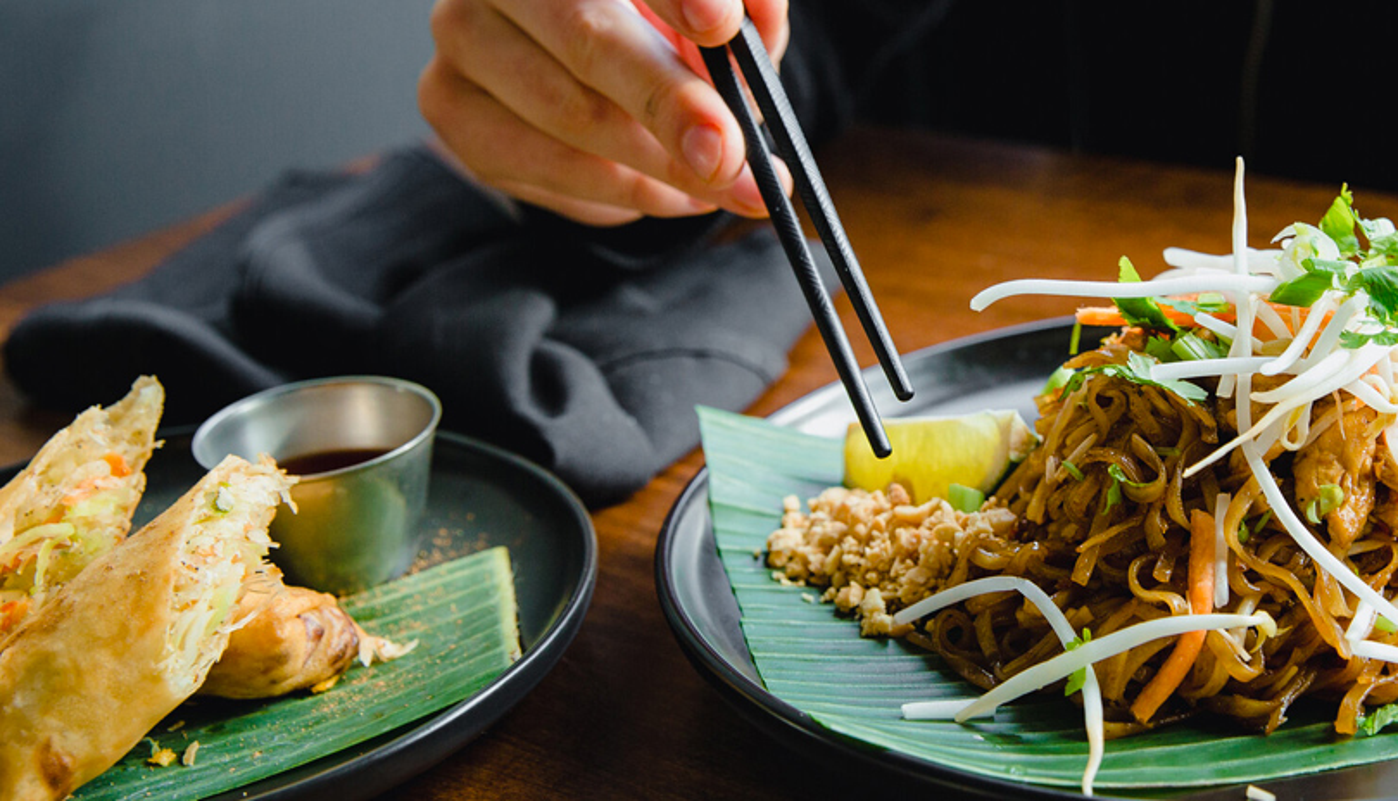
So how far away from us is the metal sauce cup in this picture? roughly 39.2 centimeters
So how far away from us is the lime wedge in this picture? roughly 40.7 centimeters
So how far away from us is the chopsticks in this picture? roughly 35.5 centimeters
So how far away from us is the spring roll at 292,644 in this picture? roughly 34.5 centimeters
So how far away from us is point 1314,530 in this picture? roughly 33.7 centimeters
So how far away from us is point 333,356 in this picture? roughly 56.2 centimeters
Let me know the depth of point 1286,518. roughly 33.0 centimeters
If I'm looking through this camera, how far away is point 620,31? roughly 42.3 centimeters
